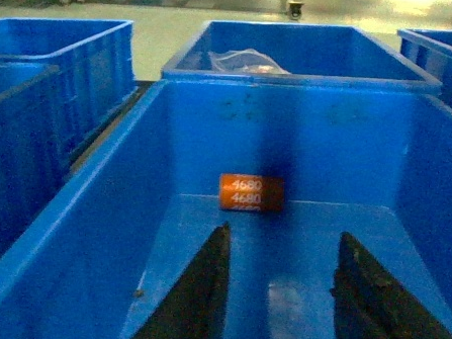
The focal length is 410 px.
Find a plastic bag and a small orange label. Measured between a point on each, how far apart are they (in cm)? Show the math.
Plastic bag: pixel (239, 62), depth: about 74.0 cm
Small orange label: pixel (251, 192), depth: about 49.6 cm
Offset in the image plane: about 21.1 cm
Depth offset = 74.0 - 49.6 = 24.4 cm
Total distance = sqrt(offset in the image plane^2 + depth offset^2) = sqrt(21.1^2 + 24.4^2) = 32.3 cm
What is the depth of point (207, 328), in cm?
7.0
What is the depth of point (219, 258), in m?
0.087
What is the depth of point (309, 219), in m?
0.505
